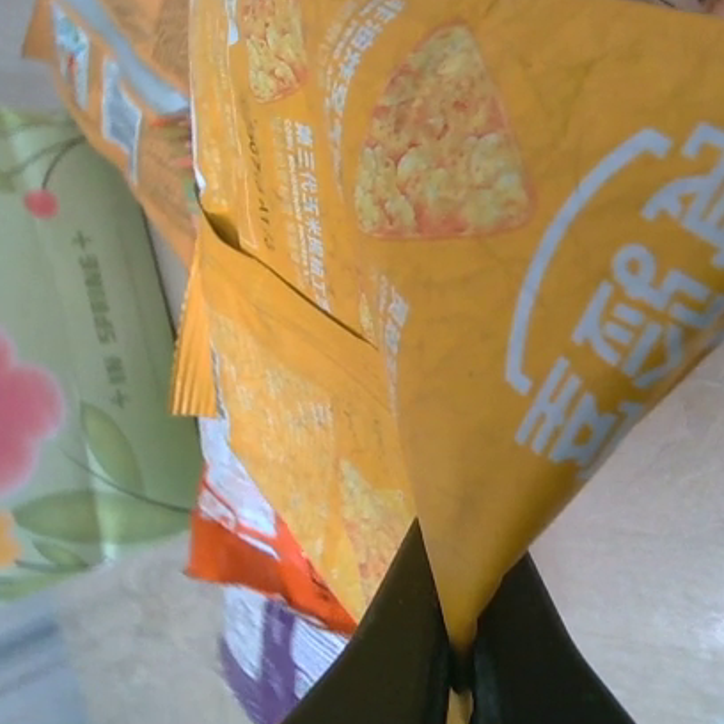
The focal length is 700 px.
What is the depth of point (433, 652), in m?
0.062
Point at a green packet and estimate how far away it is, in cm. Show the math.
Position in the image: (41, 460)
Edges: (45, 114), (45, 586)
Apparent size = 586 - 114 = 472 px
Real size ≈ 20.1 cm
Distance from the camera = focal length * real size / apparent size = 700 * 20.1 / 472 = 29.8 cm
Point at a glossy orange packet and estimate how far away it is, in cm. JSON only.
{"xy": [547, 187], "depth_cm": 7.7}
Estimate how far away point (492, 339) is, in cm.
7.8
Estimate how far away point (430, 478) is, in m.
0.080
